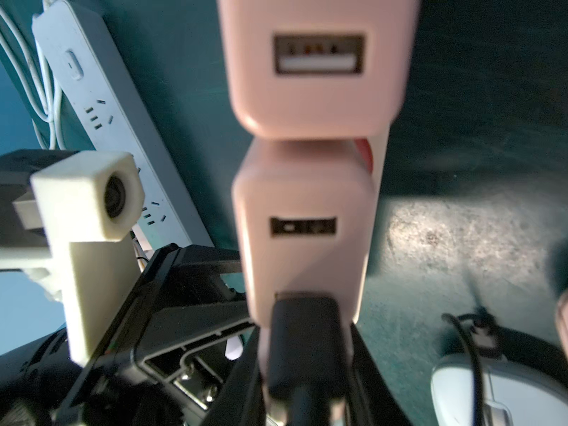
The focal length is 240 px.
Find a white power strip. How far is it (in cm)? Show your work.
Pixel: (71, 33)
Edge pixels: (93, 143), (149, 115)
Size in pixels = sqrt((149 - 93)^2 + (143 - 115)^2) = 63 px
Real size: about 4.9 cm
Depth = focal length * real size / size in pixels = 240 * 4.9 / 63 = 18.7 cm
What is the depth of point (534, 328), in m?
0.106
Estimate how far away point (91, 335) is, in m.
0.108
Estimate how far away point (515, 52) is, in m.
0.076
